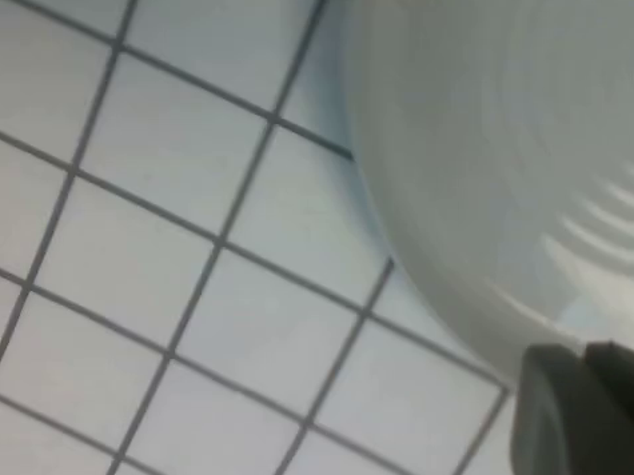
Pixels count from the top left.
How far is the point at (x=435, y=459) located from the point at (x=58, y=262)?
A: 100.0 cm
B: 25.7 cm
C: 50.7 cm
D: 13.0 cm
D
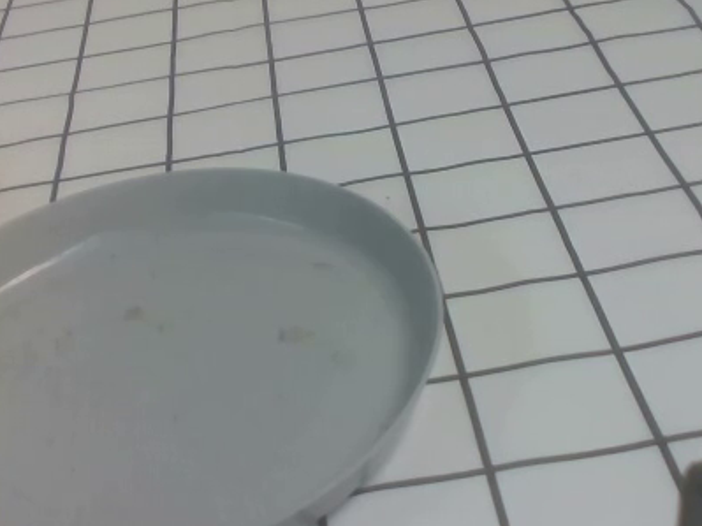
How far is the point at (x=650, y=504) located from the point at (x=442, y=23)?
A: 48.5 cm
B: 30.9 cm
B
